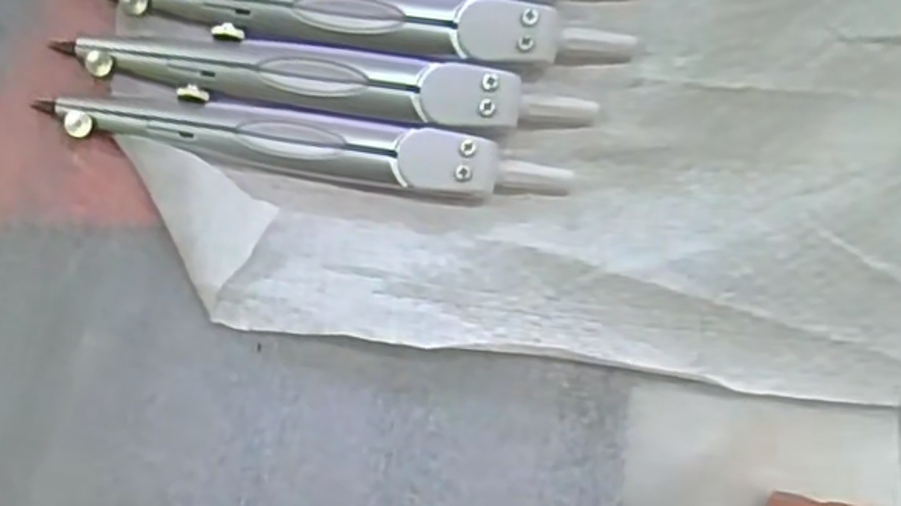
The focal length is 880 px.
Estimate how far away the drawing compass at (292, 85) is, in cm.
21.1
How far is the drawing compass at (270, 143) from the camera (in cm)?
21.2
